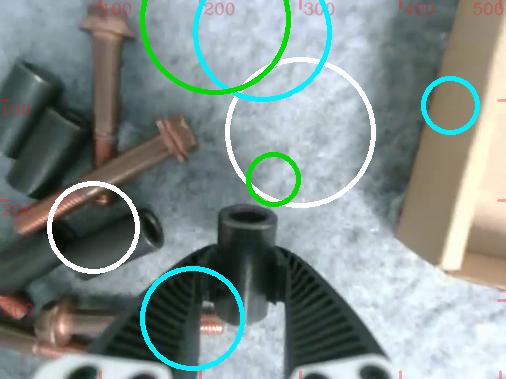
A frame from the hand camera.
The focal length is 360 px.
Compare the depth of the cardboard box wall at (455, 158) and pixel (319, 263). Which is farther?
pixel (319, 263)
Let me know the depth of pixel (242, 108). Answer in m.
0.140
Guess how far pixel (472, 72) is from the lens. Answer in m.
0.107
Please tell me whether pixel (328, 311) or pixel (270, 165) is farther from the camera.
pixel (270, 165)
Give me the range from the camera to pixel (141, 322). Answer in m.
0.087
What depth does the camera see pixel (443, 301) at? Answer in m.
0.145
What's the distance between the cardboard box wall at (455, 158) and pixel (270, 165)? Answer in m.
0.065
